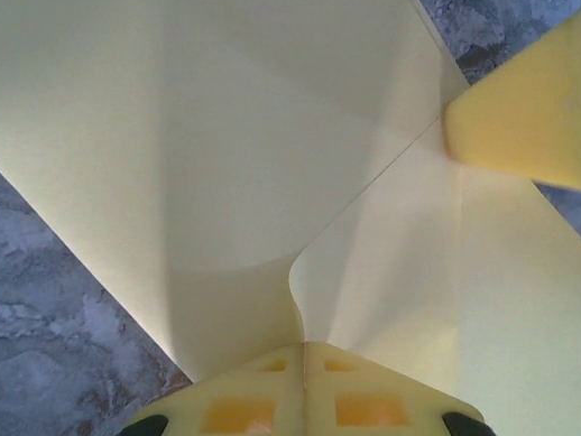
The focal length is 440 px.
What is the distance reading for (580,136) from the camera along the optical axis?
7.9 cm

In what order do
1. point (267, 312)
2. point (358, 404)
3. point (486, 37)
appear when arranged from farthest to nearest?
point (486, 37), point (267, 312), point (358, 404)

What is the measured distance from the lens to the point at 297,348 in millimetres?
88

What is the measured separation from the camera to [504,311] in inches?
4.71

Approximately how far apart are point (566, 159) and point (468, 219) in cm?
3.5

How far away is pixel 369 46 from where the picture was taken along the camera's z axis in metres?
0.10

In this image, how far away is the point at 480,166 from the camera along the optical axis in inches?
4.00

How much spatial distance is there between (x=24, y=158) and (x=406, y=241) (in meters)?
0.08

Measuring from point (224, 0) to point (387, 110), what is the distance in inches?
1.75

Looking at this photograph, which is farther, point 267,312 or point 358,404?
point 267,312

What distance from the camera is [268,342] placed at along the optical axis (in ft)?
0.31

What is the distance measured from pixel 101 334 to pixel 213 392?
0.082 feet

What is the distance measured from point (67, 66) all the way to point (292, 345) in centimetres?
6.8

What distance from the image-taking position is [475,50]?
116mm

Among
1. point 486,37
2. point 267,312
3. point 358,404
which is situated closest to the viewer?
point 358,404

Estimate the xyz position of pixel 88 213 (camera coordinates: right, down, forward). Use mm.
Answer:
(-37, -1, 80)

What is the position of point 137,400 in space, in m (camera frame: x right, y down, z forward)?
(-0.029, 0.034, 0.084)

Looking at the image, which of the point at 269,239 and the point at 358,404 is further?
the point at 269,239

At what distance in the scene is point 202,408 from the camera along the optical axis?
2.67 inches

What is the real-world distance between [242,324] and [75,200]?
0.04 meters

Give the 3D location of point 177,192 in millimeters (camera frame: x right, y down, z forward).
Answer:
(-22, -5, 86)

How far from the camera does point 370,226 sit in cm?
10.3

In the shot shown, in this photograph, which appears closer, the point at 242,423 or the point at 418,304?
the point at 242,423
